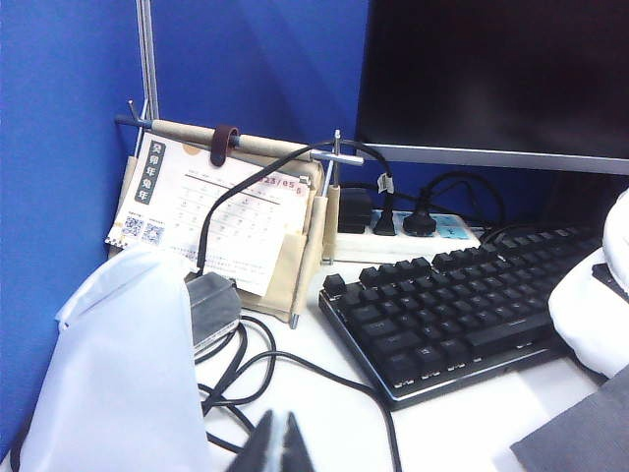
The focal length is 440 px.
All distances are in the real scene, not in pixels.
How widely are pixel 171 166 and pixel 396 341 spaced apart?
0.26 m

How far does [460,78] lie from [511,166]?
10.7cm

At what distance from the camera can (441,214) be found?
0.60m

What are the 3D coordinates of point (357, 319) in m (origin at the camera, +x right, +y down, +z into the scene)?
(0.028, 0.067, 0.367)

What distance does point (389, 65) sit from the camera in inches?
16.11

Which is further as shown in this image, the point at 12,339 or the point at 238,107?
the point at 238,107

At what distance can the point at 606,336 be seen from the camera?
1.058 feet

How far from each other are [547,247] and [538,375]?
179mm

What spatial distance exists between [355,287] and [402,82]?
0.20 metres

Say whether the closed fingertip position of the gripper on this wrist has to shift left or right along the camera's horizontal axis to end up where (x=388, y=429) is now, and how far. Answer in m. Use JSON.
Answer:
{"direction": "right", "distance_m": 0.055}

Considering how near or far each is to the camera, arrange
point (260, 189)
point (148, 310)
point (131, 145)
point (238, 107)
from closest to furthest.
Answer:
1. point (148, 310)
2. point (260, 189)
3. point (131, 145)
4. point (238, 107)

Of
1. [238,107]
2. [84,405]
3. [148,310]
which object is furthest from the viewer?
[238,107]

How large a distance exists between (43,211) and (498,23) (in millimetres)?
399

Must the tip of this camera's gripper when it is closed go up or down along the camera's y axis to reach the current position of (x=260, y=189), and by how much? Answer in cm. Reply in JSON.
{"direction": "up", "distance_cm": 8.2}

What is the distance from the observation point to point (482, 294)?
416 mm

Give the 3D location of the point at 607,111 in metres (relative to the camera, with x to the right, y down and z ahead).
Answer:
(0.277, -0.122, 0.436)

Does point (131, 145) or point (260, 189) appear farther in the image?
point (131, 145)

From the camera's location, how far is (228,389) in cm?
33.5

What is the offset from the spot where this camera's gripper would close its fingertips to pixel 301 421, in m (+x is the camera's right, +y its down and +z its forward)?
(-0.006, 0.092, 0.221)

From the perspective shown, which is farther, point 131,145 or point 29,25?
point 131,145

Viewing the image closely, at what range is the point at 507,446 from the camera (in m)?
0.31

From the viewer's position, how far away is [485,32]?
400mm

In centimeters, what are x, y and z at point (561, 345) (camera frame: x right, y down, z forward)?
(20.4, 9.3, 38.4)

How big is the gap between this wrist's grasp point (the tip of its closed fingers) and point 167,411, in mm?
199

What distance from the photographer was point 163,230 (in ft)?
1.38

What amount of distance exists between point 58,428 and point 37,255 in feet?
0.39

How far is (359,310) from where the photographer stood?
1.233ft
